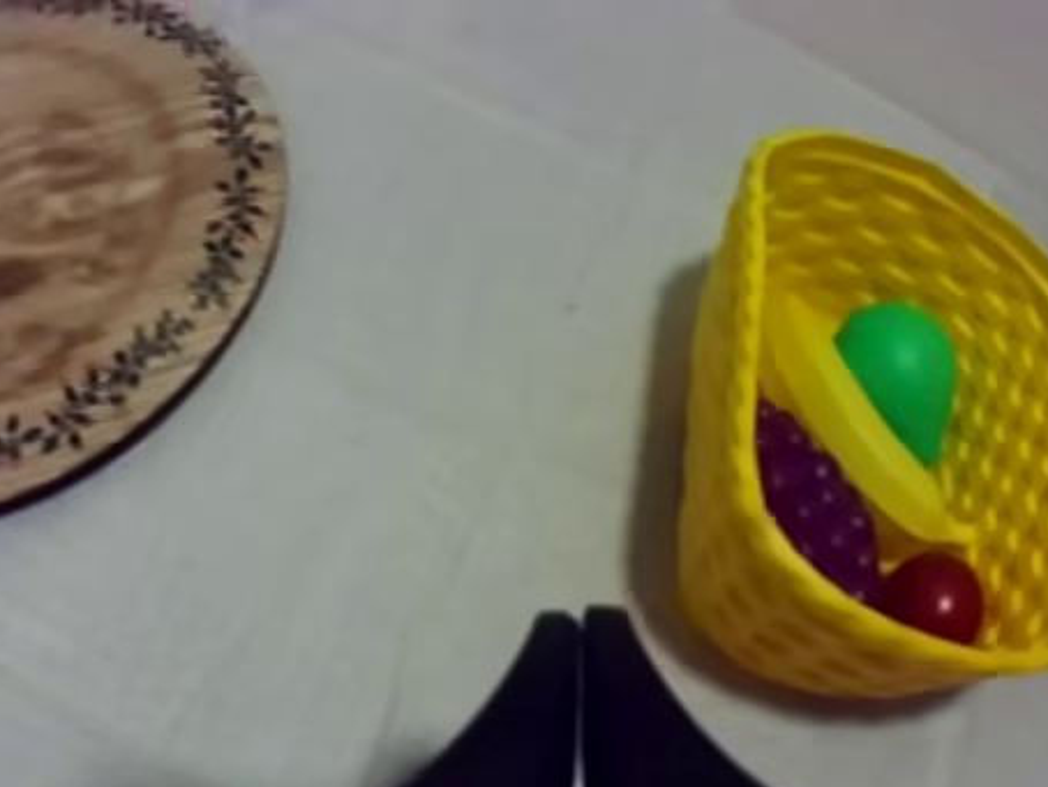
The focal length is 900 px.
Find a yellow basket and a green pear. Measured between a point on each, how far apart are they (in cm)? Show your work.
Yellow basket: at (786, 626), depth ≈ 27.3 cm
Green pear: at (894, 370), depth ≈ 36.6 cm
Difference across the image ≈ 10.8 cm
Depth difference = 36.6 − 27.3 = 9.3 cm
Distance = √(difference across the image² + depth difference²) = √(10.8² + 9.3²) = 14.3 cm
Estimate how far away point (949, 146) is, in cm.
55.9
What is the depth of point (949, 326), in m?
0.41
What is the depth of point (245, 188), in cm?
34.6
